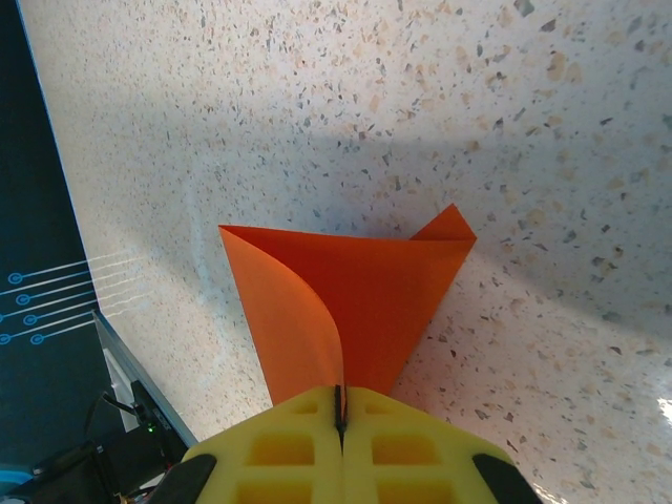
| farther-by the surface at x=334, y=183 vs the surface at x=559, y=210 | 0.056 m |
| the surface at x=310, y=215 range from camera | 0.169 m |
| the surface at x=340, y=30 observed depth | 0.131 m |
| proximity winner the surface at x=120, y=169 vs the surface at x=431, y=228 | the surface at x=431, y=228 |
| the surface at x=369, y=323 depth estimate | 0.120 m |
